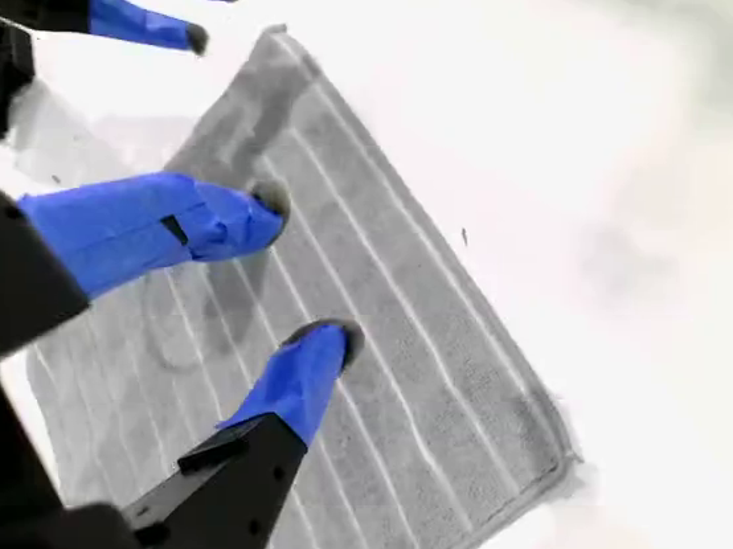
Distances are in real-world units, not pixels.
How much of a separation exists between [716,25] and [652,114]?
3.5 centimetres

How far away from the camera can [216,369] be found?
0.315m

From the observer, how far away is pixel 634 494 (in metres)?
0.201

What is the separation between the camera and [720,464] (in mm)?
187

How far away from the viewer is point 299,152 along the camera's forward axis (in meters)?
0.307

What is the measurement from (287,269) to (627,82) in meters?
0.171

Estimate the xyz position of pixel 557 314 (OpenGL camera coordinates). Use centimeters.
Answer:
(7.2, -1.5, -22.3)

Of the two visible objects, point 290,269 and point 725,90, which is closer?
point 725,90

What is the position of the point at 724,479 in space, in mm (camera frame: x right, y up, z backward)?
(112, -64, -186)

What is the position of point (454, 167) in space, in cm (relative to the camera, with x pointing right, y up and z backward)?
(3.8, 4.6, -25.7)

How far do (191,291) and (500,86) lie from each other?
199mm

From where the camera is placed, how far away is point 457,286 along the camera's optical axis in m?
0.248

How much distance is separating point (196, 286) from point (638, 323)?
0.752 ft

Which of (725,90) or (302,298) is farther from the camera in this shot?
(302,298)

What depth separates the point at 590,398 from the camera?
21.2cm

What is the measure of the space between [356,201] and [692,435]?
0.544ft

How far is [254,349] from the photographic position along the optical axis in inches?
11.89

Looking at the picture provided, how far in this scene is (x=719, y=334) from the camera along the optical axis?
0.629 feet

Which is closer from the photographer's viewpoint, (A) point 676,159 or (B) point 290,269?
(A) point 676,159

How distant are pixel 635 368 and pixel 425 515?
9.9cm

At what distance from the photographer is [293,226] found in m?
0.300
